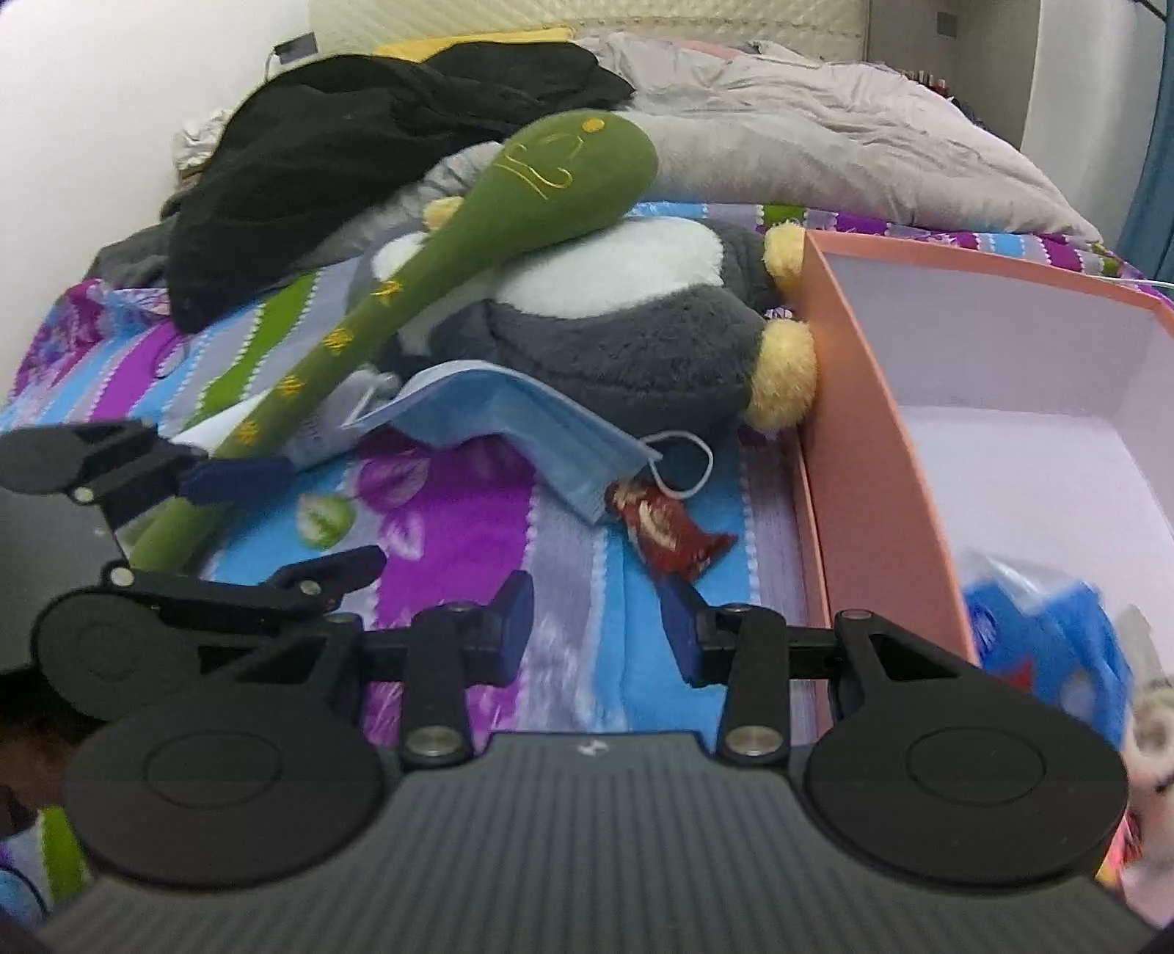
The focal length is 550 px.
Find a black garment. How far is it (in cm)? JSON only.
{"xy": [352, 147], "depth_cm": 43.0}
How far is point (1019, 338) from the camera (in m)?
0.273
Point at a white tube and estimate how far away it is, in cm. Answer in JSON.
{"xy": [322, 434], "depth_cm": 29.8}
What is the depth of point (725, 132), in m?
0.472
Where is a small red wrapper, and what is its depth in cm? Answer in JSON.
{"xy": [668, 529], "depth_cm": 25.6}
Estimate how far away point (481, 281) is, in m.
0.295
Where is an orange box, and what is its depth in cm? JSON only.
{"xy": [866, 439], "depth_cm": 17.9}
